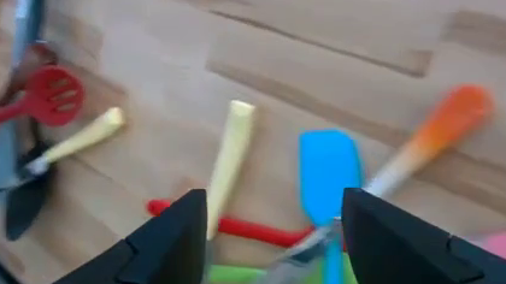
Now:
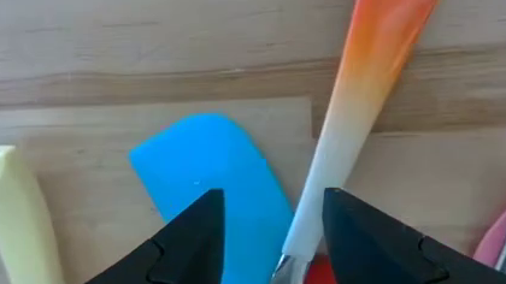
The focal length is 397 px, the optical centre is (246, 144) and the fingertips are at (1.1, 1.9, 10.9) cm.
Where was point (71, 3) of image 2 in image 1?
[307, 60]
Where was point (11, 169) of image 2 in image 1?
[250, 115]
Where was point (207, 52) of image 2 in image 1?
[354, 105]
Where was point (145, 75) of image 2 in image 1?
[323, 103]
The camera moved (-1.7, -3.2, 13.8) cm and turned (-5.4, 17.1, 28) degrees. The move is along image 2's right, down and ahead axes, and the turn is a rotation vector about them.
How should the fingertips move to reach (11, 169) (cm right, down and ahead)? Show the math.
Same point in image 1: (250, 115)
Lens distortion: small
Corrected for the turn = (250, 115) rotated by (5.4, -17.1, -28) degrees = (108, 107)
Disparity in x = 108 - 11 = 97 px
Pixels from centre = 108 - 246 = -138 px
Depth = (focal length * move right - pixels from centre * move ahead) / disparity = (397 * (-1.7) - (-138) * 13.8) / 97 = (-674.9 - (-1904.4)) / 97 = 1229.5 / 97 = 12.7 cm
Right of the camera = (x - centre x) * depth / focal length = (11 - 246) * 12.7 / 397 = -7.5 cm
Down from the camera = (y - centre y) * depth / focal length = (169 - 144) * 12.7 / 397 = 0.8 cm
From the fingertips = (right, down, depth) - fingertips = (-7.5, 0.8, 12.7) - (1.1, 1.9, 10.9) = (-8.6, -1.1, 1.8) cm
If I closed now, would that point be between the fingertips? no
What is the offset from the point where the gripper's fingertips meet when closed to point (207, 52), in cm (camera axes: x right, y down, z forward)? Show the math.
Same point in image 1: (354, 105)
Lens distortion: small
Corrected for the turn = (354, 105) rotated by (5.4, -17.1, -28) degrees = (199, 52)
Disparity in x = 199 - 207 = -8 px, too small to triangulate
Depth by eye ≈ 12.0 cm
Right of the camera = (x - centre x) * depth / focal length = (207 - 246) * 12.0 / 397 = -1.2 cm
Down from the camera = (y - centre y) * depth / focal length = (52 - 144) * 12.0 / 397 = -2.8 cm
From the fingertips = (right, down, depth) - fingertips = (-1.2, -2.8, 12.0) - (1.1, 1.9, 10.9) = (-2.3, -4.7, 1.1) cm
If I closed now, would that point be between the fingertips? no
